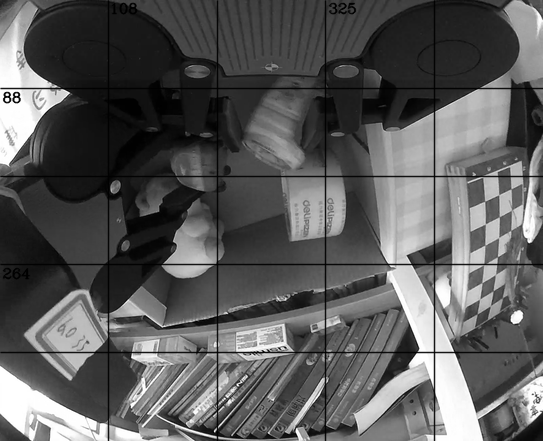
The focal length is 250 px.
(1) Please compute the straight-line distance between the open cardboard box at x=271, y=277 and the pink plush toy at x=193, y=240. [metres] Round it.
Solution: Around 0.08 meters, point to point.
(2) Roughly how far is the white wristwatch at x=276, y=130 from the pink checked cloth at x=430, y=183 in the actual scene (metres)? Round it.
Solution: Straight line: 0.26 meters.
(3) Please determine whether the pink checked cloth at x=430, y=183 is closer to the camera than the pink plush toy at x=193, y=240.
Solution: no
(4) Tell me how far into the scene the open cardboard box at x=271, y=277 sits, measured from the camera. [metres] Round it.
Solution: The depth is 0.23 meters.
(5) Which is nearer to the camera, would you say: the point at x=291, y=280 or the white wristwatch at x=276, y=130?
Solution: It looks like the white wristwatch at x=276, y=130 is nearer.
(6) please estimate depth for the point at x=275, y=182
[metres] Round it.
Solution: Estimated at 0.27 meters.
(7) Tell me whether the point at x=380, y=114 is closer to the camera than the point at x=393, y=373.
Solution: yes
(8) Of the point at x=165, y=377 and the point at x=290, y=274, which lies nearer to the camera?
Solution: The point at x=290, y=274.
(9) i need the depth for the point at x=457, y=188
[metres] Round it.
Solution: Roughly 0.25 meters from the viewpoint.
